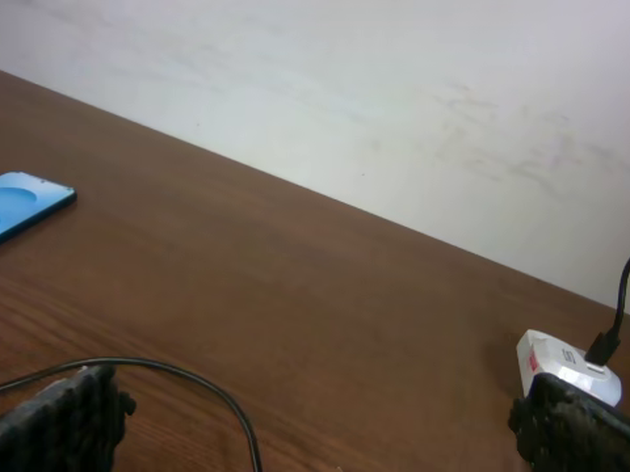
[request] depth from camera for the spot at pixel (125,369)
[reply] roughly 29.2cm
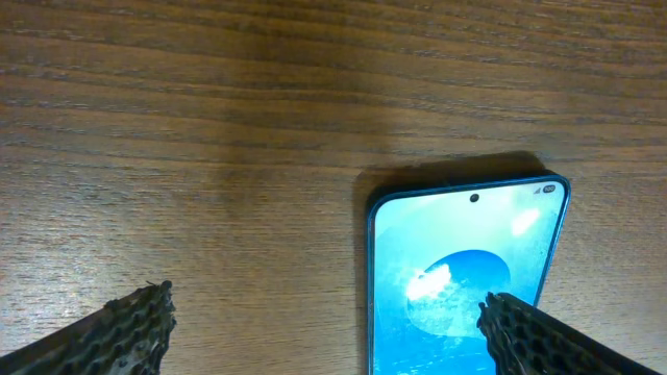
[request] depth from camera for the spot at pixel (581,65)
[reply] roughly 11.3cm
